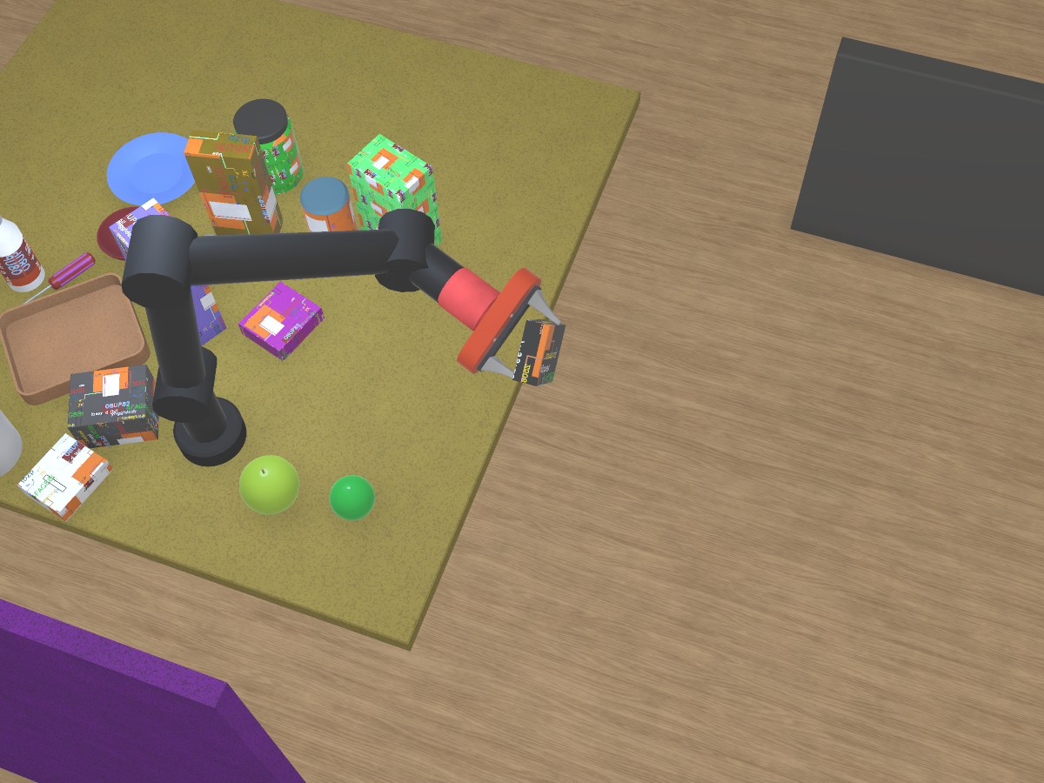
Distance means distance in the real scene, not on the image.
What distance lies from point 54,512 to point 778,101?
200.5 cm

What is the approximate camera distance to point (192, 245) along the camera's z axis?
1287 mm

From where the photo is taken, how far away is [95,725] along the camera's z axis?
1222 mm

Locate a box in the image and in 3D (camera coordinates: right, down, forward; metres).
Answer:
[65, 477], at (-0.578, 0.109, 1.572)

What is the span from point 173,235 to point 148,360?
1.509ft

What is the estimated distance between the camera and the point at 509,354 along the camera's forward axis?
167.9cm

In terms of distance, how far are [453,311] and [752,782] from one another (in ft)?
3.806

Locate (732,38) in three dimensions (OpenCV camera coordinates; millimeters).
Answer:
(517, -865, 3043)

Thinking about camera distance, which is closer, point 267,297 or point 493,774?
point 267,297

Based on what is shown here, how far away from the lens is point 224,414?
1.588 meters

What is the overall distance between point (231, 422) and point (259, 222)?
0.314 meters

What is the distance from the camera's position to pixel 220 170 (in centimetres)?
165.5

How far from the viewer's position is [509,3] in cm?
312.4

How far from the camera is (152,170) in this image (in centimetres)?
185.0

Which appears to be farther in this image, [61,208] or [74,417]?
[61,208]

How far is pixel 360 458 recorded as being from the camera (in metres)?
1.606

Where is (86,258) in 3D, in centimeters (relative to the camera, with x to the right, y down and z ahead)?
(-61.5, -18.7, 175.2)

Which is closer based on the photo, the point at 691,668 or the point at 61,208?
the point at 61,208
